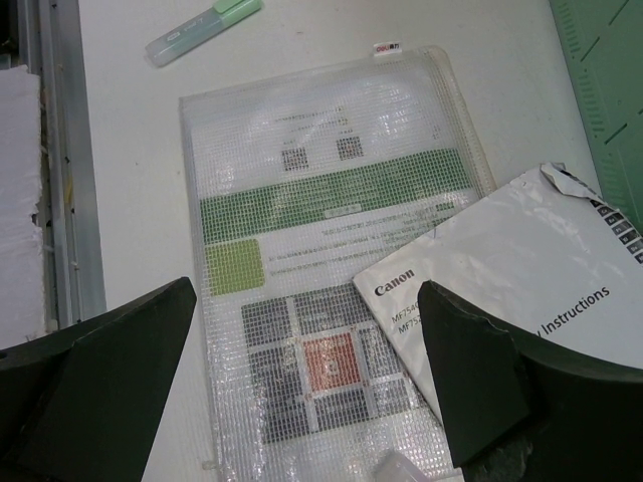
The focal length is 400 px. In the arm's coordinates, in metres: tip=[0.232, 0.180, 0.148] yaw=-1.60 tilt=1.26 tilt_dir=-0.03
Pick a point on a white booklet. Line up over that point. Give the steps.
White booklet: at (541, 255)
Going straight down, the gripper lands at: (314, 339)
Gap right in the picture ≈ 0.155 m
Gap up in the picture ≈ 0.054 m
Picture right, in the arm's axes = (cos(yaw), sin(yaw)) = (cos(-1.60), sin(-1.60)) = (-0.029, -1.000)
Picture up, in the arm's axes = (-sin(yaw), cos(yaw)) = (1.000, -0.029)
Move = gap right * picture right + gap up * picture up = 0.155 * (-0.029, -1.000) + 0.054 * (1.000, -0.029) = (0.050, -0.157) m
Goal = tip + move = (0.232, 0.180) + (0.050, -0.157) = (0.282, 0.023) m
Distance to move = sqrt(0.050^2 + (-0.157)^2) = 0.165 m
Lined up already (within 0.02 m)? 0.165 >= 0.02, so no
